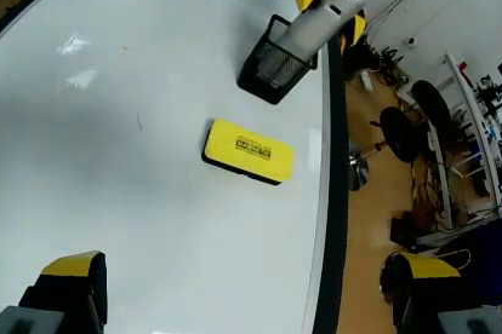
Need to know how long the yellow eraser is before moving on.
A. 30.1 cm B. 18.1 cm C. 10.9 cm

C

